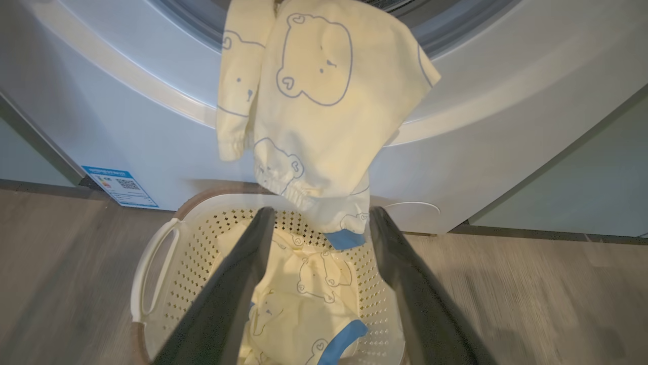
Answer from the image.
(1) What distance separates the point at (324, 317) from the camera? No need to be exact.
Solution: 13 inches
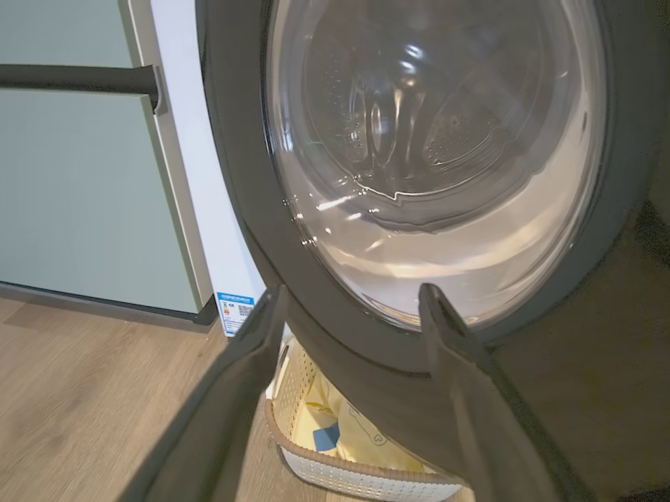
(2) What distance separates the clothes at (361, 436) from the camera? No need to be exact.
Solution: 18 inches
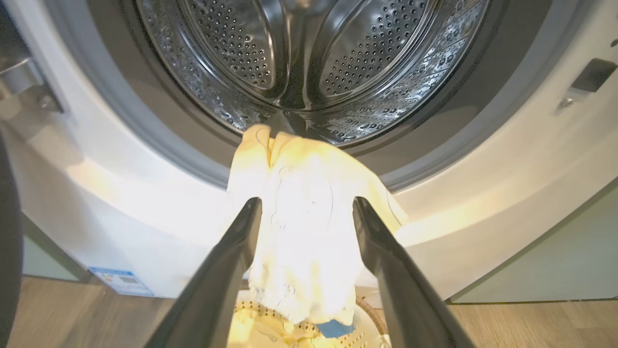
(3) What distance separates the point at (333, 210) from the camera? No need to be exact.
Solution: 9 inches
